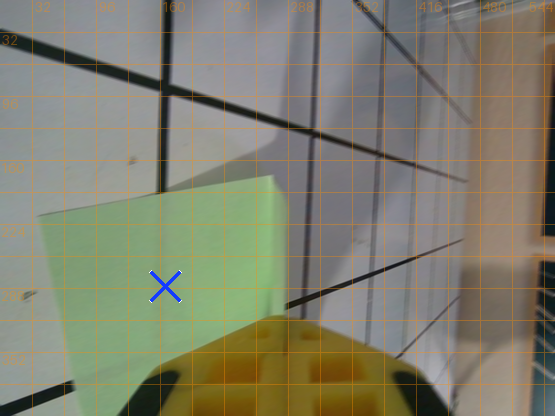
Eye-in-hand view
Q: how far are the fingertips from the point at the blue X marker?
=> 55mm.
